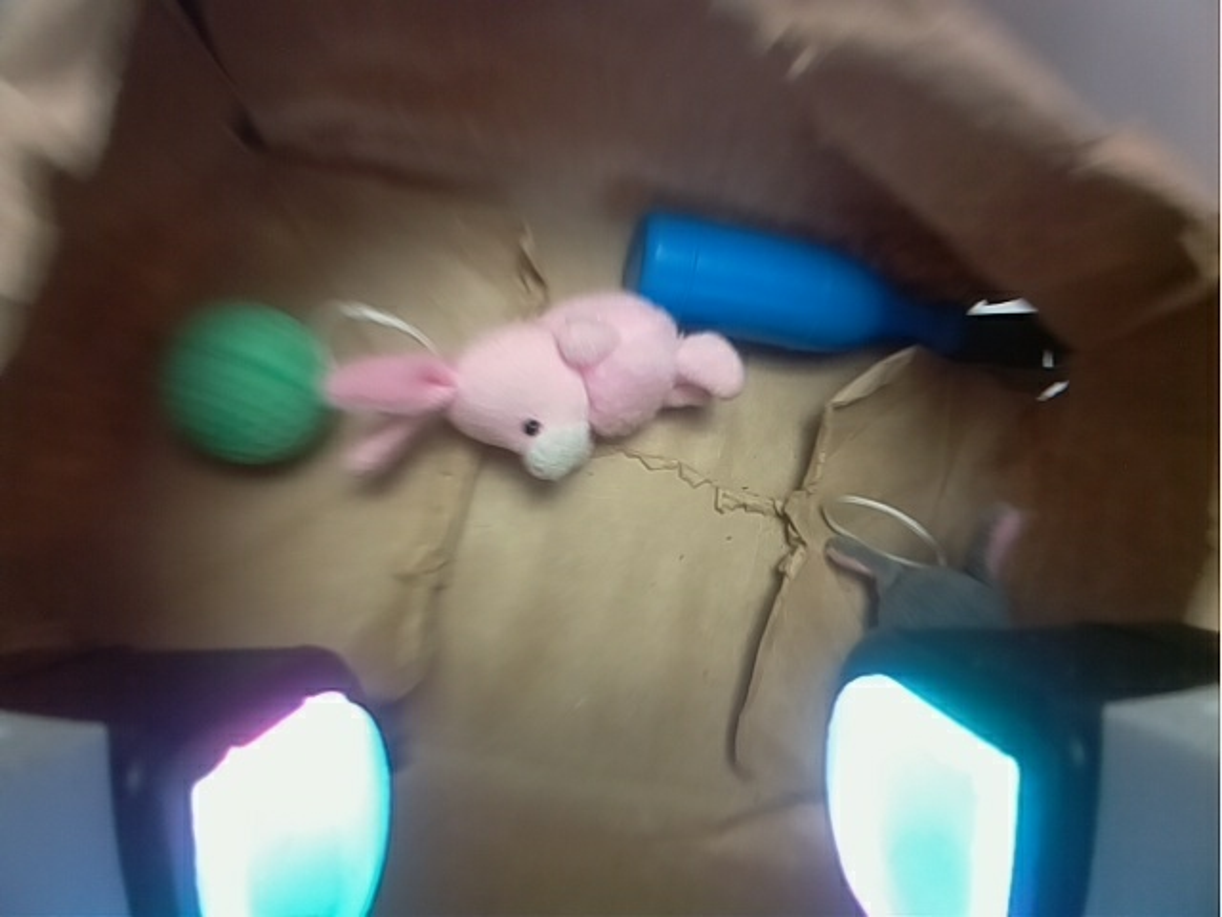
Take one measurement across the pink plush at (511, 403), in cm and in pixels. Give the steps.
True span: about 12.1 cm
Endpoints: (353, 449), (728, 342)
Span in the image = sqrt((728 - 353)^2 + (449 - 342)^2) = 390 px
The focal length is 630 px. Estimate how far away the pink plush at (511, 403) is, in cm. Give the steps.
Distance from the camera = focal length * true span / span in the image = 630 * 12.1 / 390 = 19.5 cm
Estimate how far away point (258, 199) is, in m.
0.212
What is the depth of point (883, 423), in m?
0.236
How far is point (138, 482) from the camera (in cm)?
20.0
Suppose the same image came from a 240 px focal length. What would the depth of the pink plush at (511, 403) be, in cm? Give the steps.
Distance from the camera = focal length * true span / span in the image = 240 * 12.1 / 390 = 7.4 cm
